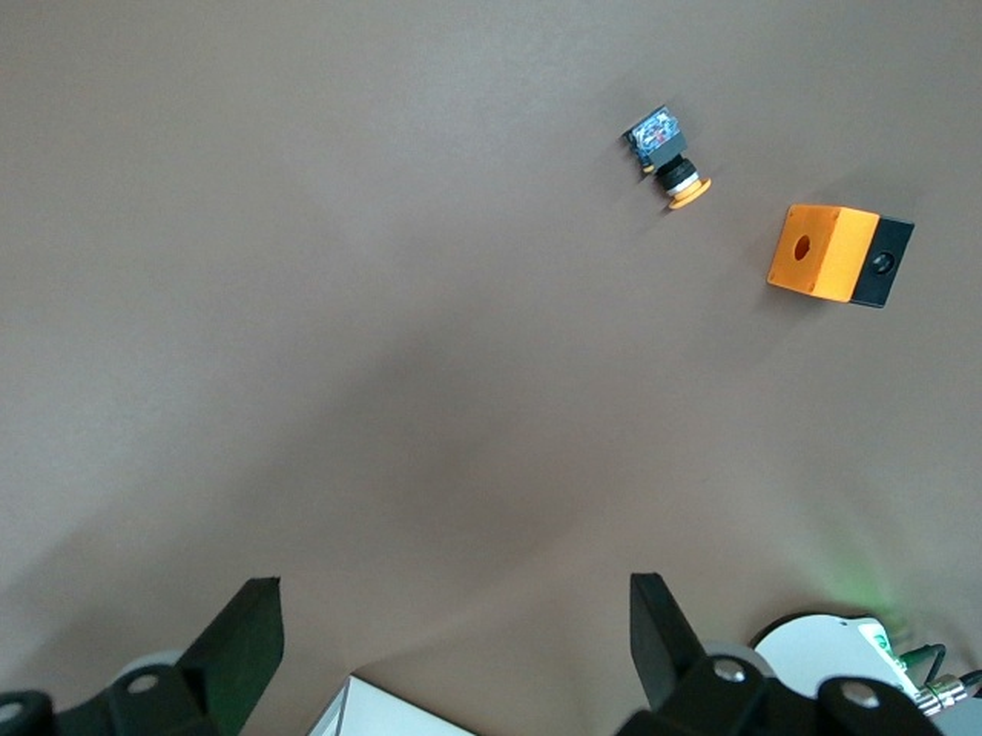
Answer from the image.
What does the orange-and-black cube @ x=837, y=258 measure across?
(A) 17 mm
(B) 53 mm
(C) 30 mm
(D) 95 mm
D

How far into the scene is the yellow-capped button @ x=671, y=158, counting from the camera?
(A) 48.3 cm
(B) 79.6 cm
A

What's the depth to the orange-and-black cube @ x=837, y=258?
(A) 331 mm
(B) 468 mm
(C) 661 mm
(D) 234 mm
B

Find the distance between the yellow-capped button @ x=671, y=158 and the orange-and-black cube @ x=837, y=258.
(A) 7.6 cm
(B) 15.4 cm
B

